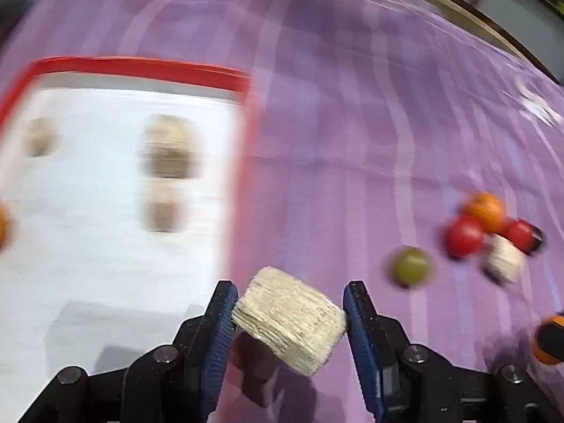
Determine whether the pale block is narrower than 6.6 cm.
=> yes
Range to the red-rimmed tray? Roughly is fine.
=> 22 cm
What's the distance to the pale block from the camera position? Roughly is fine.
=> 10 cm
